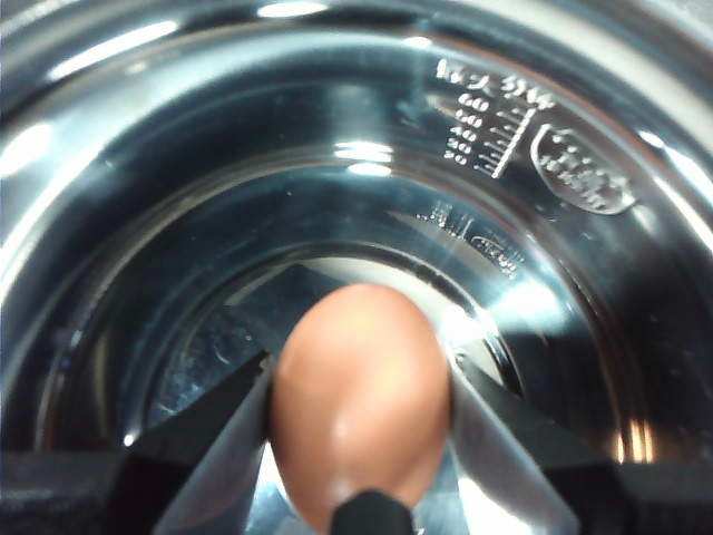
Operator: Depth of the pot @ [334, 110] from the viewer (centimeters)? Reply in plain English.
Robot: About 12.9 cm from the camera.
Operator: Tell me how far into the scene the reddish-brown egg @ [359, 395] sits, measured from the camera. (in centimeters) Reply in plain English.
Robot: Roughly 10.0 cm.
Operator: In this picture, how far from the camera is the point at [350, 229] (centimeters)? Reply in plain English.
Robot: Estimated at 16.4 cm.
Operator: What's the distance between the point at [436, 46] and the pot @ [334, 110] (centimeters)? Reply in plain English.
Robot: Estimated: 3.2 cm.
Operator: distance camera the point at [506, 280]
(in centimeters) Reply in plain English.
Robot: Close to 15.8 cm.
